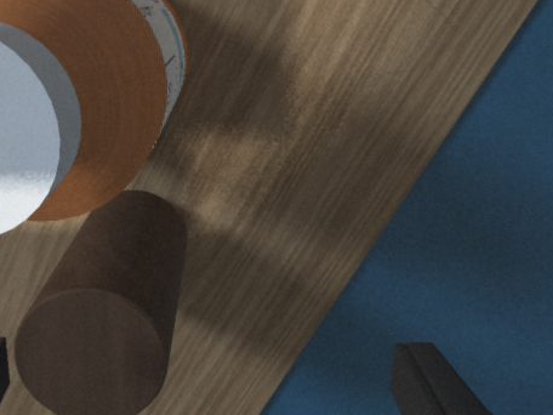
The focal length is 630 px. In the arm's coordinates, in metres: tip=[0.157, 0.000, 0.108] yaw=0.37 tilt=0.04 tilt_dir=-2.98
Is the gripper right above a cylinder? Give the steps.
Cylinder: at (107, 311)
Spot straight below the gripper: (211, 200)
Error right in the image ≈ -0.021 m
Error up in the image ≈ -0.002 m
Image right, in the arm's axes = (cos(yaw), sin(yaw)) = (cos(0.37), sin(0.37)) = (0.932, 0.362)
Image up, in the arm's axes = (-sin(yaw), cos(yaw)) = (-0.362, 0.932)
Move = error right × image right + error up × image up = -0.021 × (0.932, 0.362) + (-0.002) × (-0.362, 0.932) = (-0.019, -0.009) m
New position = tip + move = (0.157, 0.000) + (-0.019, -0.009) = (0.138, -0.009) m
Length of the move = √((-0.019)² + (-0.009)²) = 0.021 m
Lined up (within 0.02 m)? 0.021 ≥ 0.02, so no
